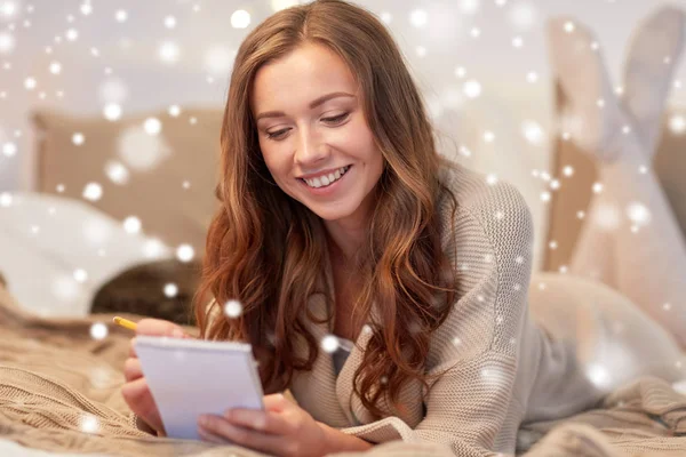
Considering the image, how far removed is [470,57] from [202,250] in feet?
3.10

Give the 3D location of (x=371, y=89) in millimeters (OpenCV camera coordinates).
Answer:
(39, -194, 1111)

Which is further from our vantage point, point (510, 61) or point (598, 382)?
point (510, 61)

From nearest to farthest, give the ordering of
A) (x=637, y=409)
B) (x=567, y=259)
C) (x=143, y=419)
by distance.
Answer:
(x=143, y=419), (x=637, y=409), (x=567, y=259)

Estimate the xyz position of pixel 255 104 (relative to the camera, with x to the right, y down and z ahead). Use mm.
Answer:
(-126, -179, 1149)

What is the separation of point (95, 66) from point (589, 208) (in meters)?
1.47

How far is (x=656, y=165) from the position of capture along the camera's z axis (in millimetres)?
2123

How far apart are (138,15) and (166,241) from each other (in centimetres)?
68

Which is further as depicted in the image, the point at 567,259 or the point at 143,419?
the point at 567,259

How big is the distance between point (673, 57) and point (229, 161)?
46.4 inches

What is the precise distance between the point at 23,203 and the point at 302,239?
109 cm

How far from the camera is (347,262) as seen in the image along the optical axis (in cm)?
131

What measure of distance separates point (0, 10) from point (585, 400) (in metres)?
1.91

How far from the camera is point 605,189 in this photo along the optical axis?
1846mm

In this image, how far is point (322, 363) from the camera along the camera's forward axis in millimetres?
1240

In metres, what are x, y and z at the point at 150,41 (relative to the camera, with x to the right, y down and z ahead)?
(-0.57, -0.56, 2.37)

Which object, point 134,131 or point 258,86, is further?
point 134,131

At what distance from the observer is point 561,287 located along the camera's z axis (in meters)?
1.67

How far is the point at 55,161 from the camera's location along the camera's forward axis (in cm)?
230

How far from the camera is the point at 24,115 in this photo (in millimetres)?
2377

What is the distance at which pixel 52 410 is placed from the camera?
99cm

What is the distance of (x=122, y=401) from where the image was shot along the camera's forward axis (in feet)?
4.25

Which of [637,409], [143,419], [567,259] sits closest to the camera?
[143,419]
